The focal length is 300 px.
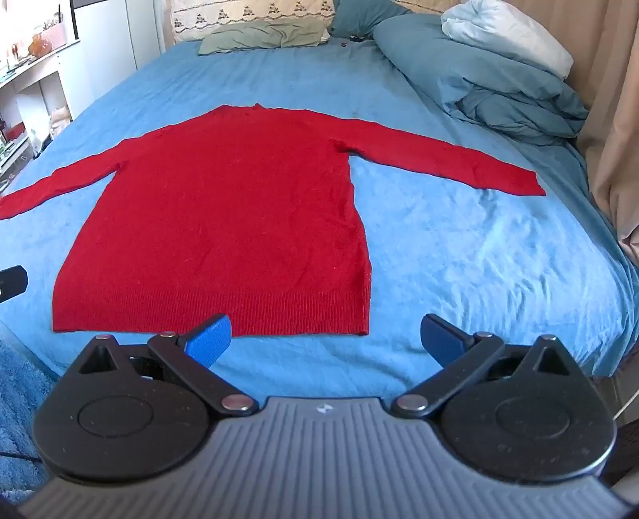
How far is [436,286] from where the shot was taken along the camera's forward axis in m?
0.238

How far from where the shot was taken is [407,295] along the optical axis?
231 mm

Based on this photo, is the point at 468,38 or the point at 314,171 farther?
the point at 468,38

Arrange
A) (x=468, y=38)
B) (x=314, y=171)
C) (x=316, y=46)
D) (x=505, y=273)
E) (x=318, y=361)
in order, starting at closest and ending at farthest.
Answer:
(x=318, y=361), (x=505, y=273), (x=314, y=171), (x=468, y=38), (x=316, y=46)

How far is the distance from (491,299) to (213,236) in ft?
0.836

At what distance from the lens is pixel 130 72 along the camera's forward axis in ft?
3.657

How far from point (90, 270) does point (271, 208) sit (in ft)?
0.639

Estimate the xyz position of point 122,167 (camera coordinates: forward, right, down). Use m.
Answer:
(0.336, -0.288, -0.118)

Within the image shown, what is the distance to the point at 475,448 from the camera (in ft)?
0.134

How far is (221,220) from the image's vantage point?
0.269 meters

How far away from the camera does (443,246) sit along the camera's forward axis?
0.883 ft

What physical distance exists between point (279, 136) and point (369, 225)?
204 millimetres

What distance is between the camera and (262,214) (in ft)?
0.909

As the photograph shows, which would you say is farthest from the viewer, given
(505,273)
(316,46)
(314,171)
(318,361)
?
(316,46)

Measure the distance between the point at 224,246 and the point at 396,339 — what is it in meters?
0.162

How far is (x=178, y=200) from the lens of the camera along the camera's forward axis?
11.34 inches

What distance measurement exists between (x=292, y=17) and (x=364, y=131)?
143.5 centimetres

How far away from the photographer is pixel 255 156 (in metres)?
0.352

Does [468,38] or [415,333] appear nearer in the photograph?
[415,333]

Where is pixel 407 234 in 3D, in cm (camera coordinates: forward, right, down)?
(27.8, 7.8, -1.6)

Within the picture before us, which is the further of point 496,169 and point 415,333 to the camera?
point 496,169

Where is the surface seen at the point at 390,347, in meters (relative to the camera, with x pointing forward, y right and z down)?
(0.201, 0.046, 0.069)

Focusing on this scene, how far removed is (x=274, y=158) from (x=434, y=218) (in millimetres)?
201
